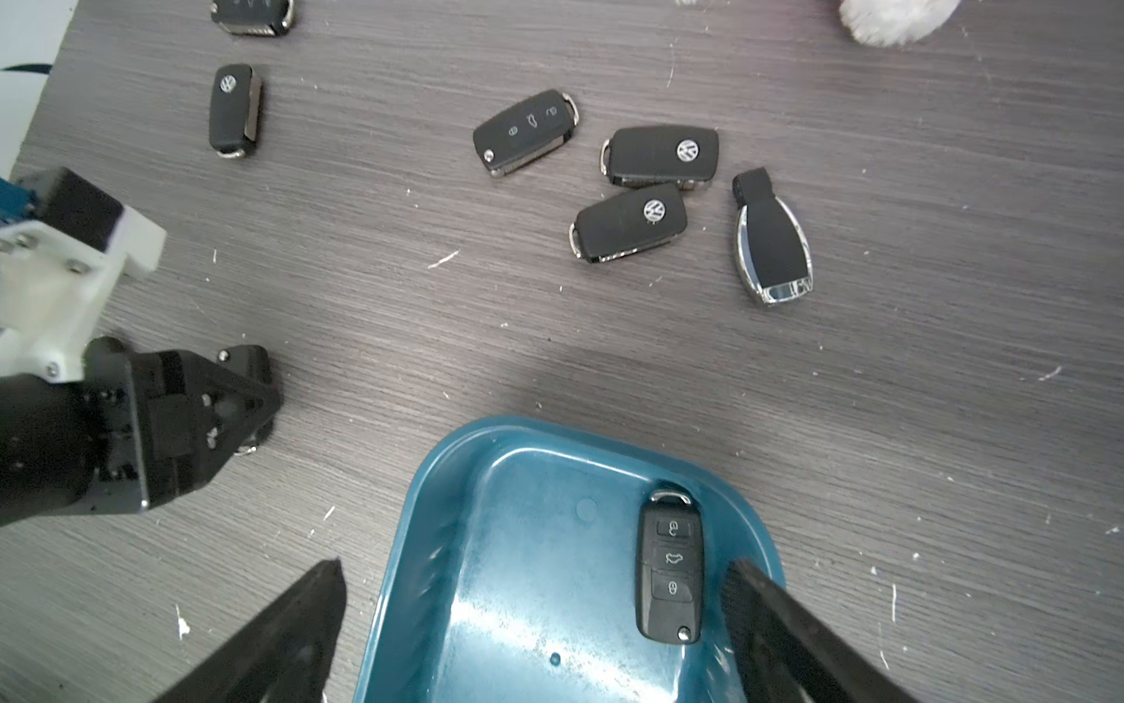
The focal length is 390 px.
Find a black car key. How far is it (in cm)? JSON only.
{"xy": [528, 130], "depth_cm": 25.2}
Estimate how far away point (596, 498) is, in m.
0.22
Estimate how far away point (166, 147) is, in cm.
33.0
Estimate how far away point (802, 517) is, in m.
0.21
